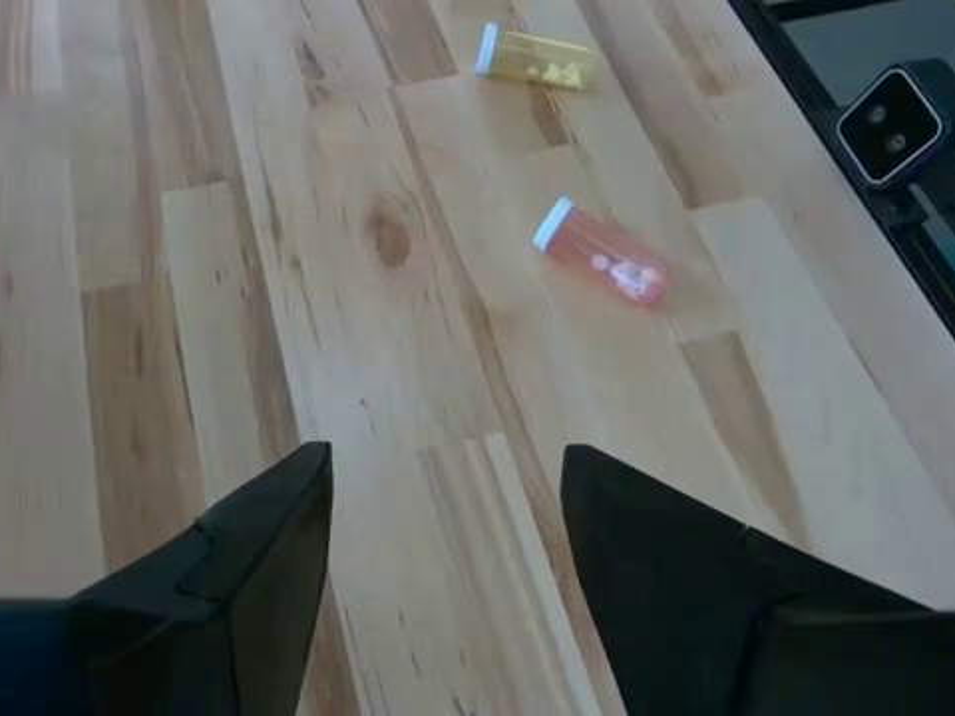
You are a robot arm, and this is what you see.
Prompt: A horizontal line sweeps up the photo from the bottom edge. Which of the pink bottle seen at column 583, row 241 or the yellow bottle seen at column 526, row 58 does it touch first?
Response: The pink bottle.

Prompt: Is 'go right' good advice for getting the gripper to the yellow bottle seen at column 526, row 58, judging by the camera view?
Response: Yes.

